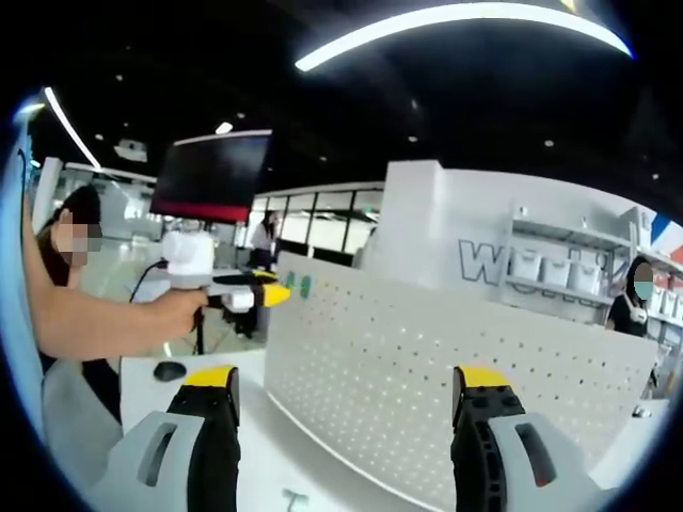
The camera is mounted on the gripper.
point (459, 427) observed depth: 0.06 meters.
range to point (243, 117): 2.34 meters.
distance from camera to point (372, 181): 3.81 meters.
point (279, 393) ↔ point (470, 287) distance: 2.48 meters.
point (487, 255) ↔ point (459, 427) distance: 2.70 meters.
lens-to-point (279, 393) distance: 0.46 meters.
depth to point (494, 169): 2.16 meters.
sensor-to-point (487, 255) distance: 2.24 meters.
